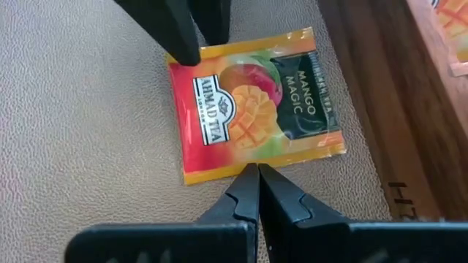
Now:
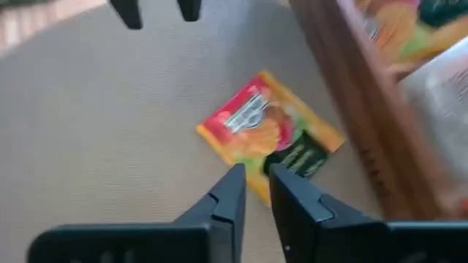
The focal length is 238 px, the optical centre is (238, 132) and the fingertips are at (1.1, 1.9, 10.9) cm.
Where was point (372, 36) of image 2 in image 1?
[432, 1]
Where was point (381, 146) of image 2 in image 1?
[426, 179]
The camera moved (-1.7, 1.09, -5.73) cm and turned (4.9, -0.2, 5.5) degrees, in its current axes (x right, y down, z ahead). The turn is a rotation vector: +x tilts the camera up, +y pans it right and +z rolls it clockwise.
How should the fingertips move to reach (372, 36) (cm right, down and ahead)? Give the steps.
In image 1: (432, 1)
Lens distortion: small
With the camera's turn undone = (432, 1) rotated by (-4.9, 0.2, -5.5) degrees = (413, 9)
Parallax in x = 413 − 372 = 41 px
Pixels from centre = 413 − 238 = 175 px
Depth = (focal length × move right − pixels from centre × move ahead) / parallax = (238 × (-1.7) − 175 × (-5.73)) / 41 = (-404.6 − (-1002.75)) / 41 = 598.15 / 41 = 14.6 cm
Right of the camera = (x − centre x) × depth / focal length = (372 − 238) × 14.6 / 238 = 8.2 cm
Down from the camera = (y − centre y) × depth / focal length = (36 − 132) × 14.6 / 238 = -5.9 cm
Offset = (right, down, depth) − fingertips = (8.2, -5.9, 14.6) − (1.1, 1.9, 10.9) = (7.1, -7.8, 3.7) cm
Between the fingers? no
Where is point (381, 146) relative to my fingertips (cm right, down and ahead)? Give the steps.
In image 1: (426, 179)
Lens distortion: small
With the camera's turn undone = (426, 179) rotated by (-4.9, 0.2, -5.5) degrees = (435, 182)
Parallax in x = 435 − 381 = 54 px
Pixels from centre = 435 − 238 = 197 px
Depth = (focal length × move right − pixels from centre × move ahead) / parallax = (238 × (-1.7) − 197 × (-5.73)) / 54 = (-404.6 − (-1128.81)) / 54 = 724.21 / 54 = 13.4 cm
Right of the camera = (x − centre x) × depth / focal length = (381 − 238) × 13.4 / 238 = 8.1 cm
Down from the camera = (y − centre y) × depth / focal length = (146 − 132) × 13.4 / 238 = 0.8 cm
Offset = (right, down, depth) − fingertips = (8.1, 0.8, 13.4) − (1.1, 1.9, 10.9) = (7.0, -1.1, 2.5) cm
Between the fingers? no
